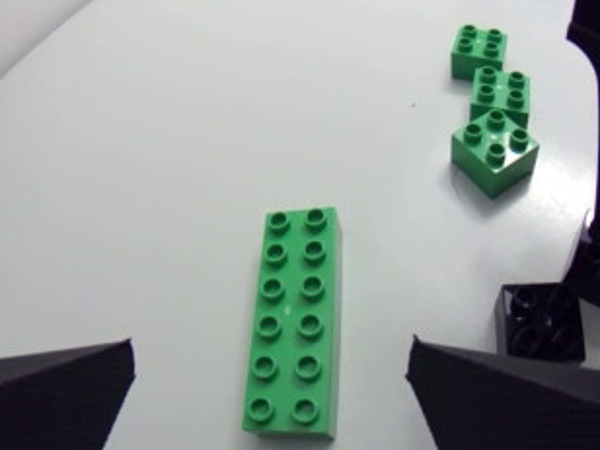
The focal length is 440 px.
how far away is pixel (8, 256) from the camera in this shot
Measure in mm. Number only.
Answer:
259
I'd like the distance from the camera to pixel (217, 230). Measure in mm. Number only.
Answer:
224
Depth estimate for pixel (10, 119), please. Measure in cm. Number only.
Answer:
37.9
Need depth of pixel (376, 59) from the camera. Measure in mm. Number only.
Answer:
274
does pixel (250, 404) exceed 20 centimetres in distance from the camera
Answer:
No
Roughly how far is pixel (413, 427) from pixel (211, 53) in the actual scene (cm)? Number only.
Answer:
29.8
